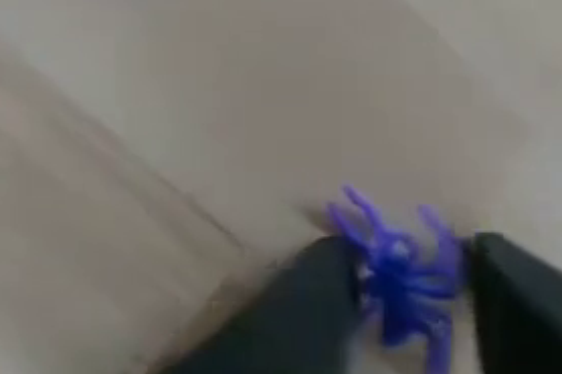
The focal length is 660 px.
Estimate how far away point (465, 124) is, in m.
0.09
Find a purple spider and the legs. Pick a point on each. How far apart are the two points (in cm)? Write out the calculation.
Purple spider: pixel (397, 279), depth ≈ 9.2 cm
Legs: pixel (370, 223), depth ≈ 9.1 cm
Difference across the image ≈ 0.9 cm
Depth difference = 9.2 - 9.1 = 0.1 cm
Distance = √(difference across the image² + depth difference²) = √(0.9² + 0.1²) = 0.9 cm
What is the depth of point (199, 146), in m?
0.09
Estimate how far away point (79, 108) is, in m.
0.08
